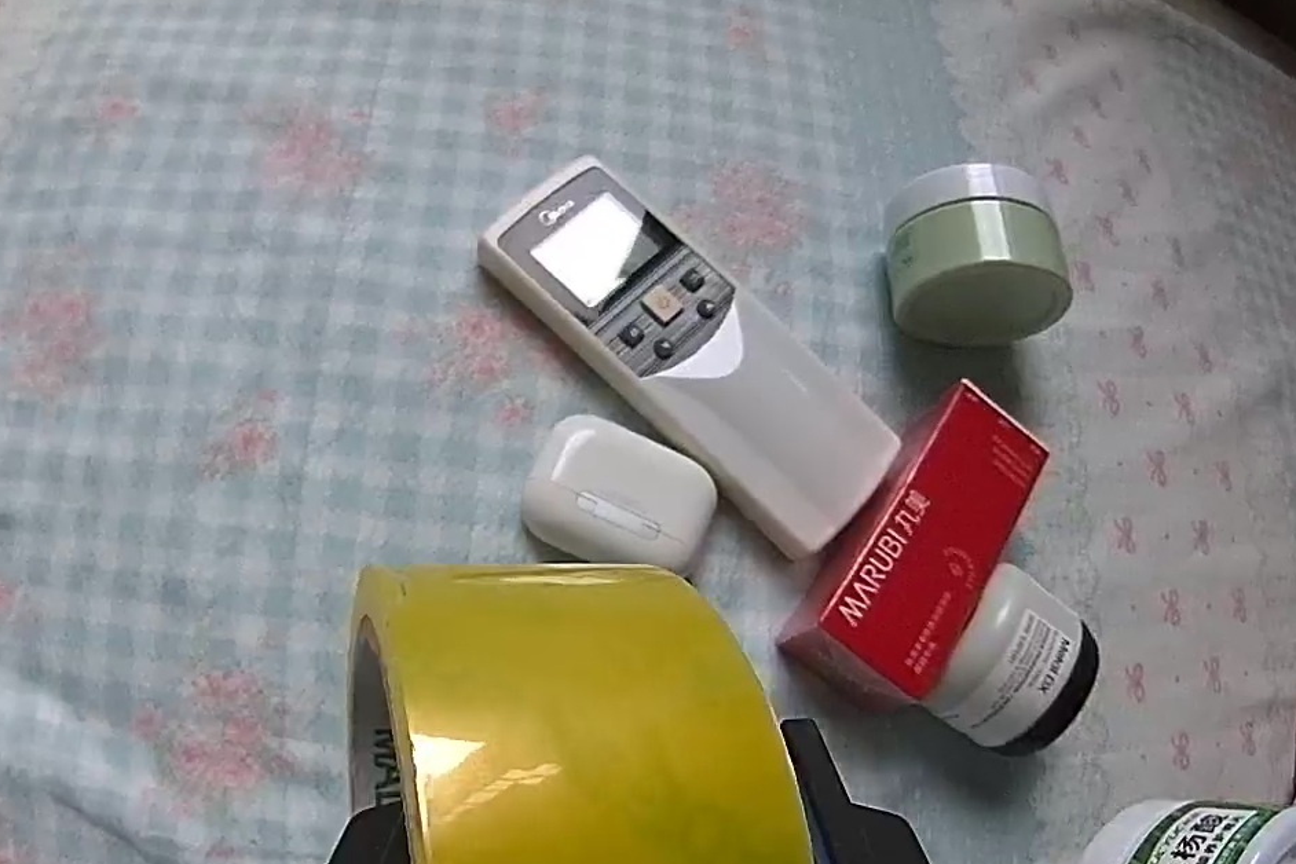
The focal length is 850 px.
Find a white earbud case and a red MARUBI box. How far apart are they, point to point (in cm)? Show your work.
White earbud case: pixel (619, 511), depth ≈ 25.6 cm
Red MARUBI box: pixel (915, 552), depth ≈ 24.9 cm
Offset across the image ≈ 9.1 cm
Depth offset = 25.6 − 24.9 = 0.7 cm
Total distance = √(offset across the image² + depth offset²) = √(9.1² + 0.7²) = 9.1 cm
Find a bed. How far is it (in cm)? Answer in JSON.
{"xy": [83, 373], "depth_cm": 24.7}
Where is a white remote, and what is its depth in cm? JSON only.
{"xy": [674, 346], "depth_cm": 27.4}
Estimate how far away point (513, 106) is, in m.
0.303
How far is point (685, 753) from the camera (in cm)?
8.6
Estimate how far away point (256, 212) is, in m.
0.273
